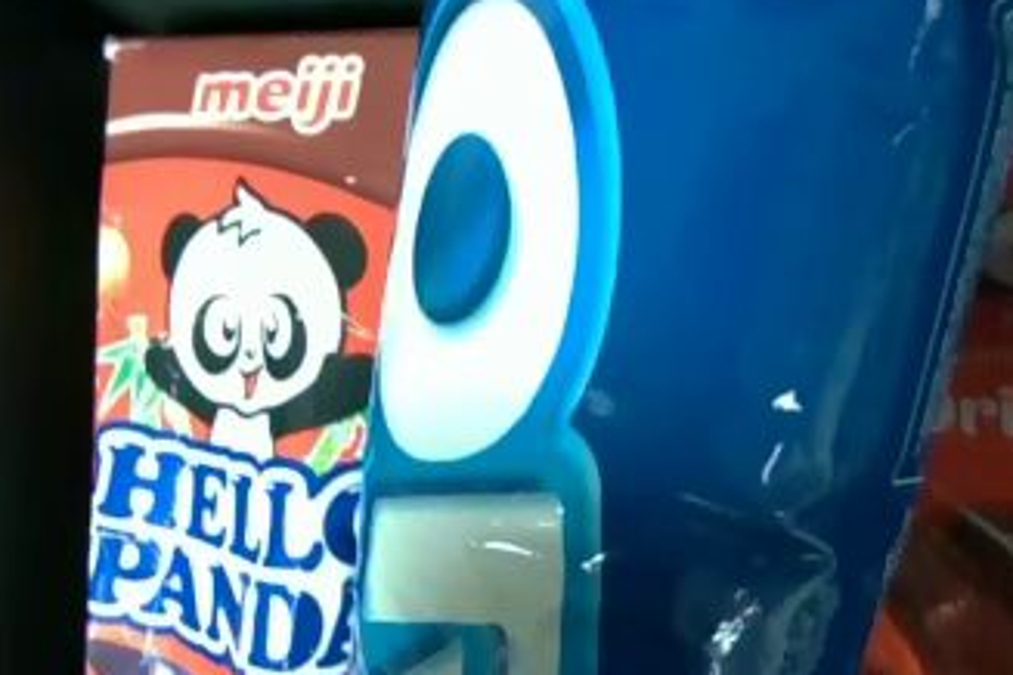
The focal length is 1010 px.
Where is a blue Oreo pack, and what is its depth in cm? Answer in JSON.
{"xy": [720, 103], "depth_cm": 5.5}
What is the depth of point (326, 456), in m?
0.115
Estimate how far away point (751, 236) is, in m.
0.055
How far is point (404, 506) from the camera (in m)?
0.064
